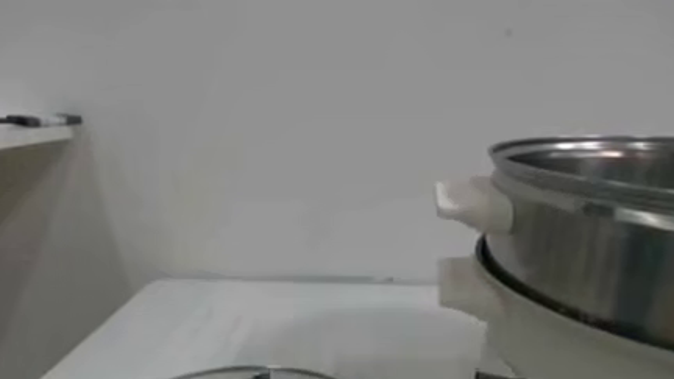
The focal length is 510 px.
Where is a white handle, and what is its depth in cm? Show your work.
Location: (470, 200)
Edges: (436, 205), (512, 205)
Apparent span = 512 - 436 = 76 px
Real span ≈ 4.6 cm
Depth = focal length * real span / apparent span = 510 * 4.6 / 76 = 30.9 cm
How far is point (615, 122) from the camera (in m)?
0.63
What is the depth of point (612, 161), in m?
0.43
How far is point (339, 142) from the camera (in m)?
0.66
